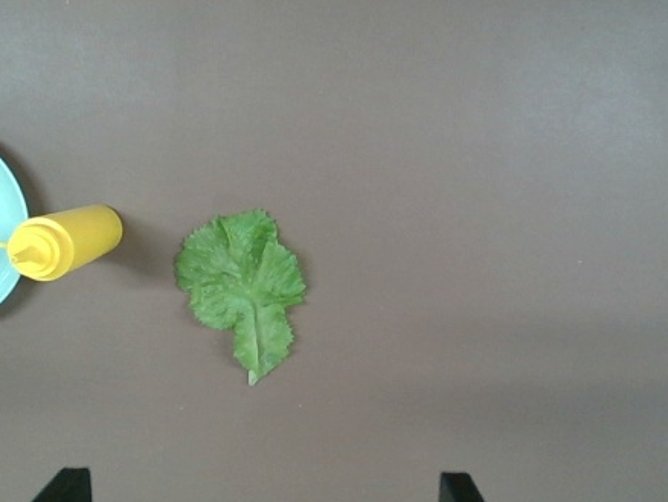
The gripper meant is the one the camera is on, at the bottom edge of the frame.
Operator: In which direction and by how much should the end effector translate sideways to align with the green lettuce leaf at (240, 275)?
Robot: left: 5.3 cm
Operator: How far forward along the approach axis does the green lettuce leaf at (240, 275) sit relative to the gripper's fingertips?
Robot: approximately 40.9 cm
